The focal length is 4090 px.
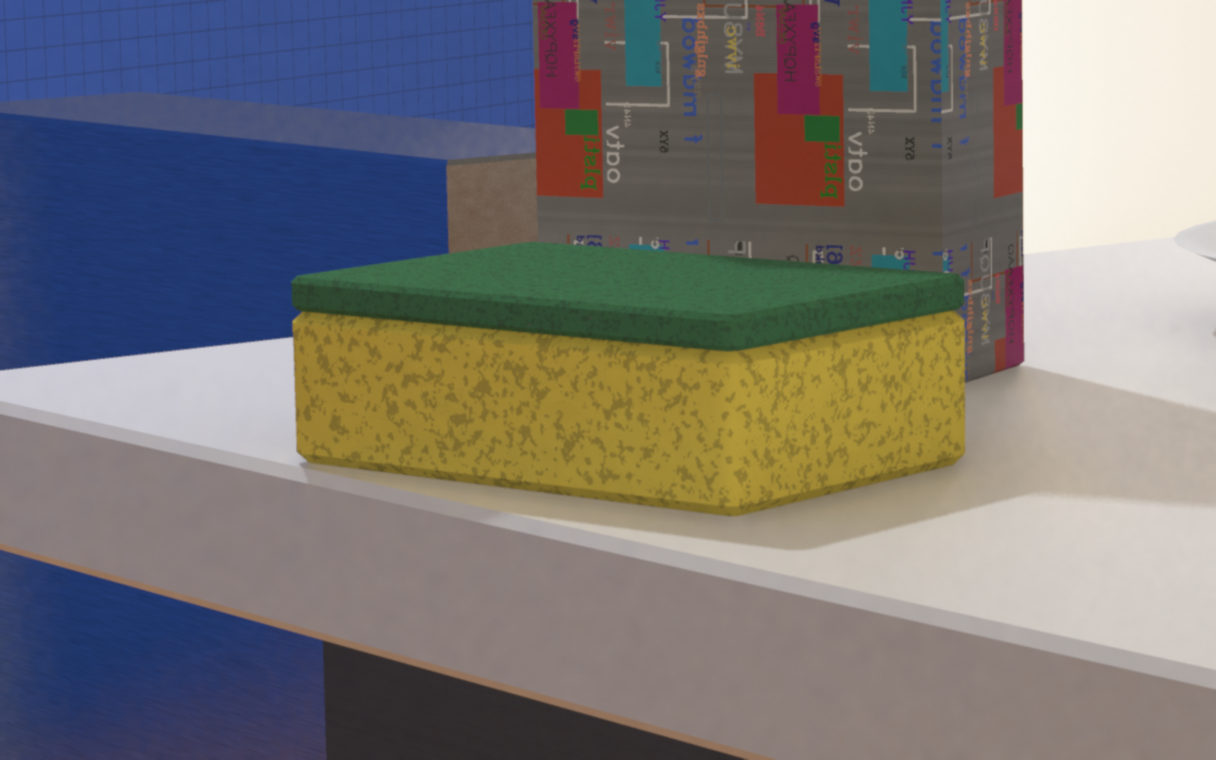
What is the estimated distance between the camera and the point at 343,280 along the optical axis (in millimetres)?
708

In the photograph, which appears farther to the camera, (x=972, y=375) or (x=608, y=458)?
(x=972, y=375)

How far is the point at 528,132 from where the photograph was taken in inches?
125.35

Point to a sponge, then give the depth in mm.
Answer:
(632, 373), 666 mm

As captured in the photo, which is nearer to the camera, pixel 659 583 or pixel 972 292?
pixel 659 583

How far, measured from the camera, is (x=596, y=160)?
82.0 cm

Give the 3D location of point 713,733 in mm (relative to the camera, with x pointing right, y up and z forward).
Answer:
(16, -54, 625)

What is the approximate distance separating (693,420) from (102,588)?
281.0 cm

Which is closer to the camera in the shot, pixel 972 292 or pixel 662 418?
pixel 662 418

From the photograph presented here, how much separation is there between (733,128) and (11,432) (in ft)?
0.50

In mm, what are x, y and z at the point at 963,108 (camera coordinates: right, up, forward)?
(69, 52, 790)

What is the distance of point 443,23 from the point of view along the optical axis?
16.454 feet

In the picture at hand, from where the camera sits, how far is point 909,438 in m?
0.69

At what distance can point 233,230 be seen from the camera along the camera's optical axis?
320.3cm

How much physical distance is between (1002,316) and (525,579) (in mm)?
182

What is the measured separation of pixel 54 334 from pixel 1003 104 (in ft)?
8.86

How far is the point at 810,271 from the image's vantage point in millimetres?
708

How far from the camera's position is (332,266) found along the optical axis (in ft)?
10.15
